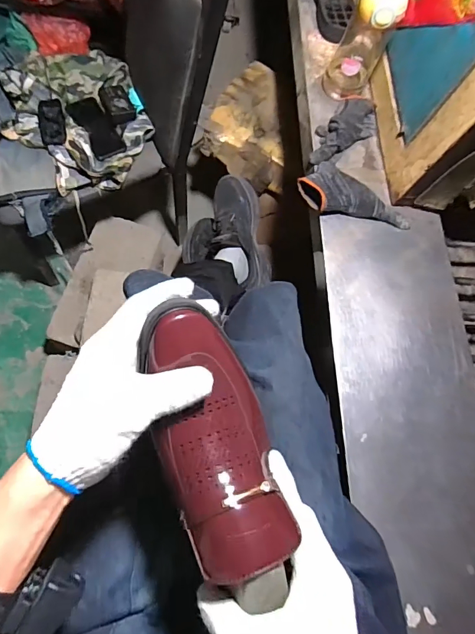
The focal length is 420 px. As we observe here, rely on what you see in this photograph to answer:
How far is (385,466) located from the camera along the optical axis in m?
0.62

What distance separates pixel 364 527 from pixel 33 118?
100.8cm

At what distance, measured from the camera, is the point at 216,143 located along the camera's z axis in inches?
42.26

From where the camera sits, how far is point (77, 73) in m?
0.94

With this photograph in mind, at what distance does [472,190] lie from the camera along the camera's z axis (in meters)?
0.68

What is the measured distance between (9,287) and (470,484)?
1.24m

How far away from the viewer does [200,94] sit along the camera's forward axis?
792mm

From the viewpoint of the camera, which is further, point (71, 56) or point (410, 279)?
point (71, 56)

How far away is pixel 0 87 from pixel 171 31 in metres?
0.48

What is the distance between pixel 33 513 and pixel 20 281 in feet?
3.80

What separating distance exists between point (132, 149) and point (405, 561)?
91.4cm

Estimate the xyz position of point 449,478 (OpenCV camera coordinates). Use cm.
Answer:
(27.9, 21.2, 62.4)

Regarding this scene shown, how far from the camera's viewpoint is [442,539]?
0.60 metres

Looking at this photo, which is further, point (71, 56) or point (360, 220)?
point (71, 56)

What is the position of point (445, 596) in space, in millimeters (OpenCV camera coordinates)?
(248, 337, 579)

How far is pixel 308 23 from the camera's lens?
820 millimetres

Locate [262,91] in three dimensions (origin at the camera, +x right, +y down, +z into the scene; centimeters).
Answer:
(6.5, -62.7, 112.2)

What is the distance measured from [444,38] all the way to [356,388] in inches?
19.90

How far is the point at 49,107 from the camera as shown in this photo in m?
0.88

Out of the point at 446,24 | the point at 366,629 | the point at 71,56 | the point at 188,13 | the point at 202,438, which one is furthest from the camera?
the point at 71,56

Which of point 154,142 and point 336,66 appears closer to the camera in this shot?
point 336,66

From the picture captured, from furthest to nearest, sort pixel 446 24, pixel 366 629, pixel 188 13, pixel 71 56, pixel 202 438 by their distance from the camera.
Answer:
pixel 71 56 > pixel 188 13 > pixel 446 24 > pixel 366 629 > pixel 202 438

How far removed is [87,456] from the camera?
294 mm
